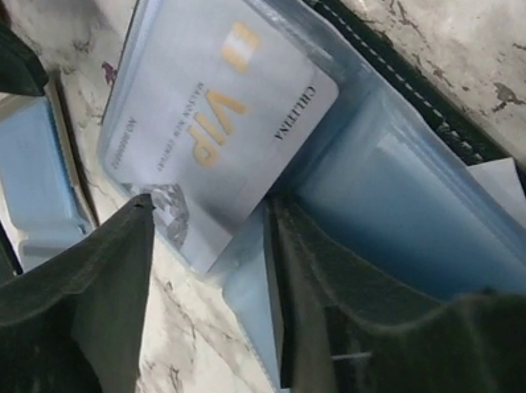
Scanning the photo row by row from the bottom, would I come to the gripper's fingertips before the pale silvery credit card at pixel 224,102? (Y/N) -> Y
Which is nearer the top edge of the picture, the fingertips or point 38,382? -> the fingertips
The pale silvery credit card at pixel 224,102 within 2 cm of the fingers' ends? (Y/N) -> N
